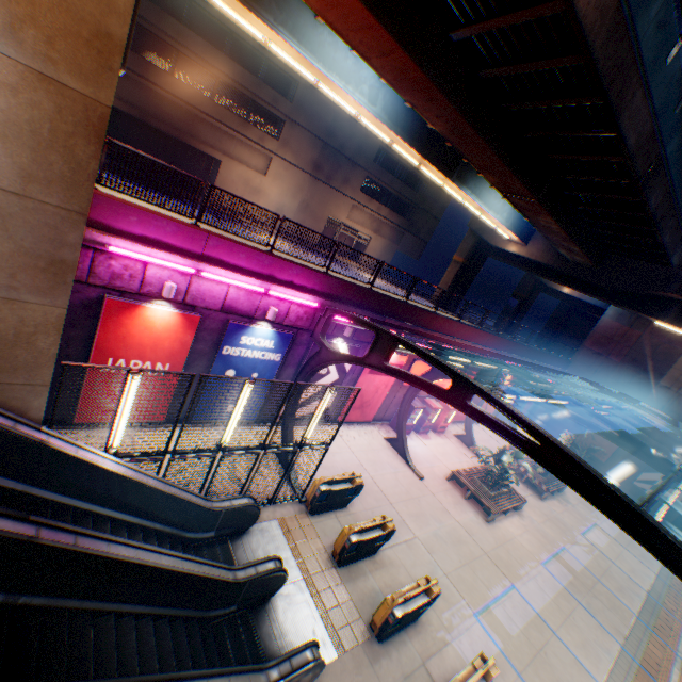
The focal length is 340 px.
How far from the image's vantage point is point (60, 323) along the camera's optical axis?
214 inches

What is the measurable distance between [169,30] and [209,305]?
910 inches

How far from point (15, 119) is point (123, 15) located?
1830 mm

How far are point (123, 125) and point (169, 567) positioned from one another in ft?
98.4

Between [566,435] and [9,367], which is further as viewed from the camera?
[566,435]

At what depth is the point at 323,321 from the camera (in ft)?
41.6

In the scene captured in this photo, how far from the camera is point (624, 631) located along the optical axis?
13.6 meters

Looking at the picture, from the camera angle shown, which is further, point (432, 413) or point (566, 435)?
point (566, 435)

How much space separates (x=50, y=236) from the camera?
485cm

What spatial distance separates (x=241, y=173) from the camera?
1123 inches

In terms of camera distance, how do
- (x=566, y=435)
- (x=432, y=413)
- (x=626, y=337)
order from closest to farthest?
(x=432, y=413)
(x=626, y=337)
(x=566, y=435)

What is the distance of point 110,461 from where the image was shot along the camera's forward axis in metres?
6.90

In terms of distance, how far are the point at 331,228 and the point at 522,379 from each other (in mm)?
23229

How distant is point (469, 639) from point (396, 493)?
537 centimetres

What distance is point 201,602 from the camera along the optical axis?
7.15 metres

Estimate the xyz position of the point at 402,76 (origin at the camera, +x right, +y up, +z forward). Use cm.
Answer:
(194, 840, 1081)

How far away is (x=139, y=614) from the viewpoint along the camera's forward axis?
6.13 meters

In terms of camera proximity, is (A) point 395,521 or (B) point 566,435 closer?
(A) point 395,521

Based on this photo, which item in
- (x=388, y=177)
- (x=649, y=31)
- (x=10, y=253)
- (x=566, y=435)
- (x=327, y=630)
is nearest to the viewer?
(x=10, y=253)

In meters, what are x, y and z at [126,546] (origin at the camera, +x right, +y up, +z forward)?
(-3.56, -3.40, 5.65)

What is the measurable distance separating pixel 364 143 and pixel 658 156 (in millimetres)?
25200

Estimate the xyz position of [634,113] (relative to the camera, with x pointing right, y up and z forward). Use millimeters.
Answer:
(9302, 7209, 10805)

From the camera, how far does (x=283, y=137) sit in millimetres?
28891
